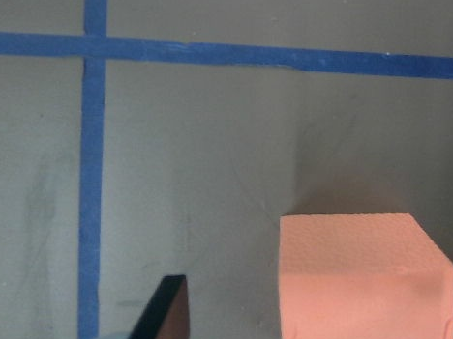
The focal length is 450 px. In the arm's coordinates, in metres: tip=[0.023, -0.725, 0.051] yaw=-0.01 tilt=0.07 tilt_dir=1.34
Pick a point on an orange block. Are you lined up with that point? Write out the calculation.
Orange block: pixel (369, 284)
Spot straight below the gripper: (322, 282)
Error right in the picture ~ 0.014 m
Error up in the picture ~ 0.004 m
Picture right, in the arm's axes = (cos(yaw), sin(yaw)) = (cos(-0.01), sin(-0.01)) = (1.000, -0.010)
Picture up, in the arm's axes = (-sin(yaw), cos(yaw)) = (0.010, 1.000)
Move = error right * picture right + error up * picture up = 0.014 * (1.000, -0.010) + 0.004 * (0.010, 1.000) = (0.014, 0.004) m
New position = tip + move = (0.023, -0.725) + (0.014, 0.004) = (0.037, -0.721) m
Distance to move = sqrt(0.014**2 + 0.004**2) = 0.015 m
Lined up (within 0.02 m)? 0.015 < 0.02, so yes
